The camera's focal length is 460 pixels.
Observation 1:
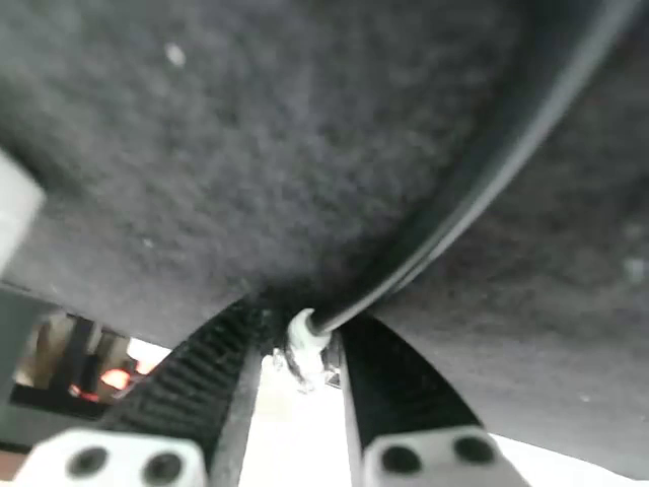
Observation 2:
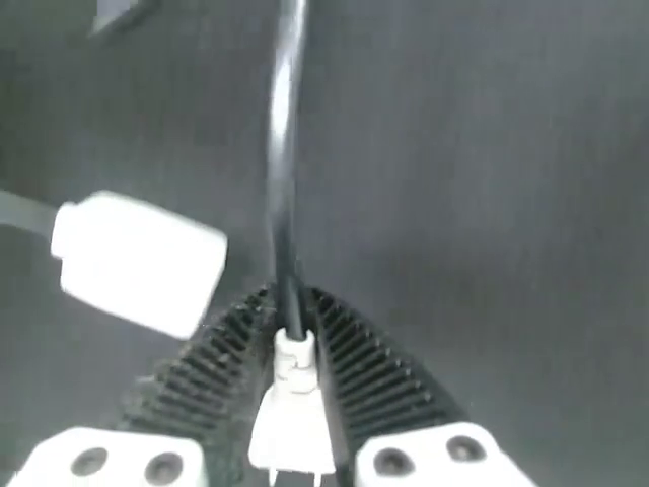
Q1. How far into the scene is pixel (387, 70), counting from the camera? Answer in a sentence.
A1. The camera is separated from pixel (387, 70) by 14.1 cm.

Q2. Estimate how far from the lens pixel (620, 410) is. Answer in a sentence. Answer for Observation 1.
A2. The distance from the camera to pixel (620, 410) comes out to 13.0 cm.

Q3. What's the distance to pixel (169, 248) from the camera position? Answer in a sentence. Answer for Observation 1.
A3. The distance from the camera to pixel (169, 248) is 10.6 cm.

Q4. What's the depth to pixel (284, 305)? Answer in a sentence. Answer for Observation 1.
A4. Pixel (284, 305) has a depth from the camera of 12.2 cm.

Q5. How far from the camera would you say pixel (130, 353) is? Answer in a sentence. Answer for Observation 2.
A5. Pixel (130, 353) is at a depth of 18.9 cm.

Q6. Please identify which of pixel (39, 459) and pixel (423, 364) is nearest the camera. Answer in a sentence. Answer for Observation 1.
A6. Between pixel (39, 459) and pixel (423, 364), the one that comes first in depth is pixel (39, 459).

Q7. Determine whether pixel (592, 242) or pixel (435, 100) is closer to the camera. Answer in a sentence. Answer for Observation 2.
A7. Depth-wise, of pixel (592, 242) and pixel (435, 100), the nearer is pixel (435, 100).

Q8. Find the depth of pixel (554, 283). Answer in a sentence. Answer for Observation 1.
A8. Seen from the camera, pixel (554, 283) lies at a depth of 7.4 cm.

